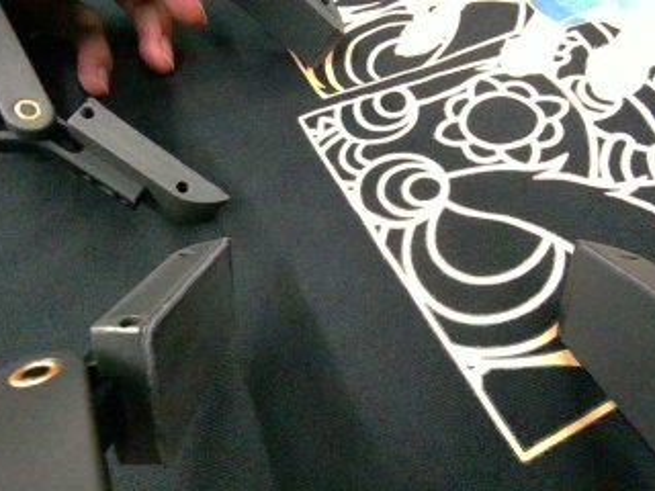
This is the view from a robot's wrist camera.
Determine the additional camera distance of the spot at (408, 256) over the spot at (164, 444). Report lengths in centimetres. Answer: 4.9
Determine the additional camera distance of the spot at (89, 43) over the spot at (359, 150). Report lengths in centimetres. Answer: 4.2
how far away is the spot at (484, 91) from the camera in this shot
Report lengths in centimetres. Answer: 14.0
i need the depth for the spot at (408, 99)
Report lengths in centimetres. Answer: 14.5
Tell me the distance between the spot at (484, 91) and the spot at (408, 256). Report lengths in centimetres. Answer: 6.5
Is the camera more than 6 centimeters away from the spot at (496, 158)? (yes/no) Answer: yes
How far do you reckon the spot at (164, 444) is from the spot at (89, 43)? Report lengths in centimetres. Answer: 17.2
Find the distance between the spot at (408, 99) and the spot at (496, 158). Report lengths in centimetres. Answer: 3.7
